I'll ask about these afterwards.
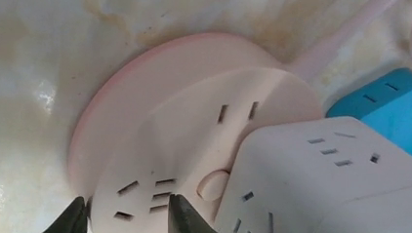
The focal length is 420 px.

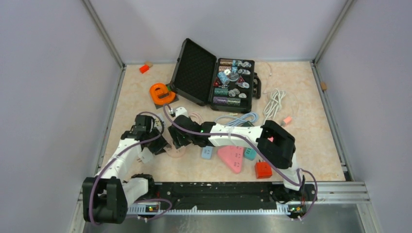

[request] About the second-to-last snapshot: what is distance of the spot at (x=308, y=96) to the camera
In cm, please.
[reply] around 16.2 cm
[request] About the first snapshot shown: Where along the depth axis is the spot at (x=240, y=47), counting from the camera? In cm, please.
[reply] around 15.5 cm
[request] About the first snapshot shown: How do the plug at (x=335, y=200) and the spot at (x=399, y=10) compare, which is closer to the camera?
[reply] the plug at (x=335, y=200)
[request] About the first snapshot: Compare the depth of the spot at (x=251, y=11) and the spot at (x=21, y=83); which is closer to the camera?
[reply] the spot at (x=21, y=83)
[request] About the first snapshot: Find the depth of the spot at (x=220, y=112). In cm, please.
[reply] around 14.4 cm
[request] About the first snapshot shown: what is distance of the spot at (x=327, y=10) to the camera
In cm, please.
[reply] around 18.4 cm
